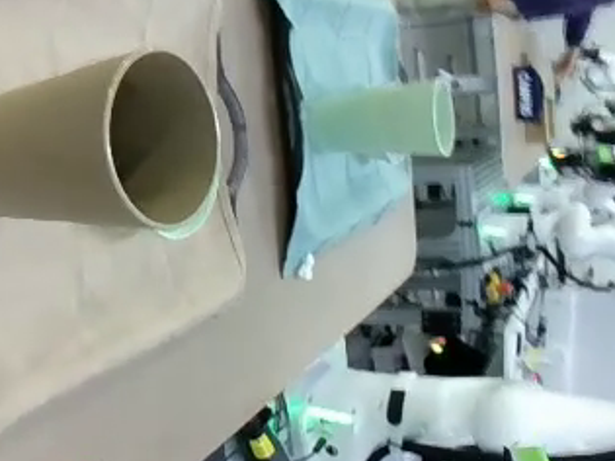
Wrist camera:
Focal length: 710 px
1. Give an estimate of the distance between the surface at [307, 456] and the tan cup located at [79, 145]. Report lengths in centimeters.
About 89.7 cm.
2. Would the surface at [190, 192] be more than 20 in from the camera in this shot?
no
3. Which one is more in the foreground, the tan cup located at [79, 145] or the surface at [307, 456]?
The tan cup located at [79, 145] is closer to the camera.
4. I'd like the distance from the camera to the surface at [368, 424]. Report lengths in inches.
That's 43.3 in.
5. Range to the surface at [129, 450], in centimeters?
54.2 cm.
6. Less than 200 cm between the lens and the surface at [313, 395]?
yes
